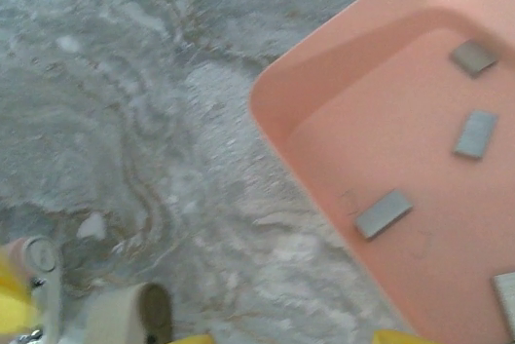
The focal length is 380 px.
Teleop here, how wide is the staples so I can set the jaws? Give it in cm.
Answer:
Roughly 1.3 cm
Give me the depth of the staples. Give it in cm.
Answer:
Roughly 18.0 cm
How far does the staples extend at its longest? Give it in cm.
Answer:
Roughly 2.7 cm
